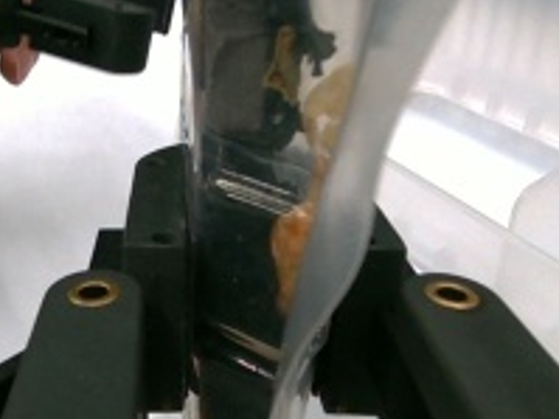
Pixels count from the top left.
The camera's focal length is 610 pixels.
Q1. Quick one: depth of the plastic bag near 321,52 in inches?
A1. 2.7 inches

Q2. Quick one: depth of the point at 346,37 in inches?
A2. 2.7 inches

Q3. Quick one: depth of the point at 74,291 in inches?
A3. 2.8 inches

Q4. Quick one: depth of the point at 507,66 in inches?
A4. 14.1 inches

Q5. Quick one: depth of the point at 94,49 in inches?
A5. 7.5 inches

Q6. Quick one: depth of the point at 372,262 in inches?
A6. 3.2 inches

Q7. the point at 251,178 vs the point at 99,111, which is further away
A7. the point at 99,111

